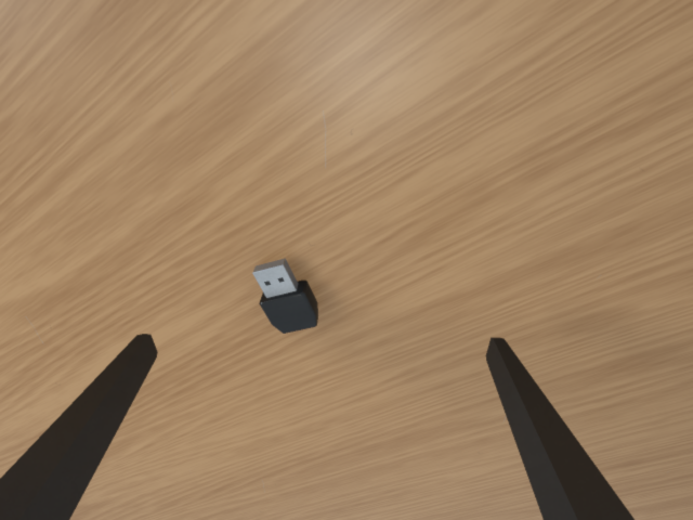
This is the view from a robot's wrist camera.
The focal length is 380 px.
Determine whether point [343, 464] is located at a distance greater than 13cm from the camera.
yes
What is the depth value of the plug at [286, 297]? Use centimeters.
around 13.5cm
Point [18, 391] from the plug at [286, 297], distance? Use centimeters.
around 16.1cm
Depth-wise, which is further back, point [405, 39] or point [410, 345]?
point [410, 345]
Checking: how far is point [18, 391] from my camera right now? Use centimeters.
around 18.8cm
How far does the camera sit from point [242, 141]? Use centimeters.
around 11.3cm
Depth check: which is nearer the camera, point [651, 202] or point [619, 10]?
point [619, 10]
